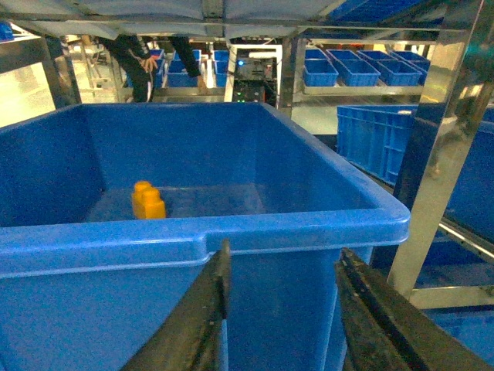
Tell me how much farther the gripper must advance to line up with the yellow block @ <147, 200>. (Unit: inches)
13.2 inches
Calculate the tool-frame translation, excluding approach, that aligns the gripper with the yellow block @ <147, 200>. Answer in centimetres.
17.3 centimetres to the left, 18.3 centimetres down
